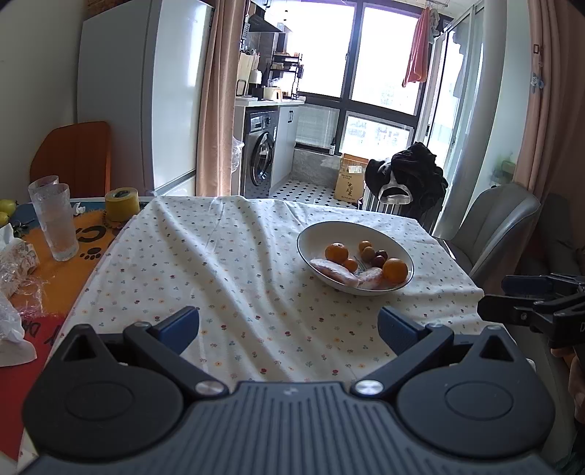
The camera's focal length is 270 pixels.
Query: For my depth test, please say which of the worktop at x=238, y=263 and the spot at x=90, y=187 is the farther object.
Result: the spot at x=90, y=187
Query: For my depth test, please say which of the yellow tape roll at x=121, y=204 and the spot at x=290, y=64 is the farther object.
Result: the spot at x=290, y=64
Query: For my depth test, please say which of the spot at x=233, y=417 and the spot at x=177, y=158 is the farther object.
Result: the spot at x=177, y=158
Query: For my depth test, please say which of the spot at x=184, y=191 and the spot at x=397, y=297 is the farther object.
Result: the spot at x=184, y=191
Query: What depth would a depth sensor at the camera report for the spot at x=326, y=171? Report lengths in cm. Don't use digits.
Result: two hundred ninety-six centimetres
